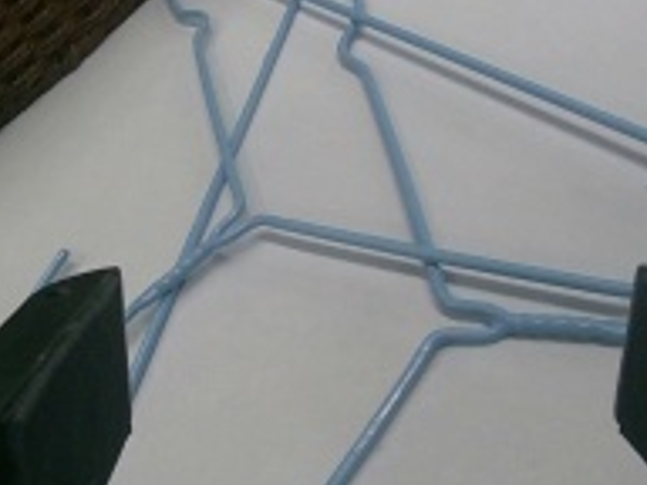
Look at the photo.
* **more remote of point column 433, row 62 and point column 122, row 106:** point column 122, row 106
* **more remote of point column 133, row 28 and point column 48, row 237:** point column 133, row 28
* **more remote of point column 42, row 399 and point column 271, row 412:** point column 271, row 412
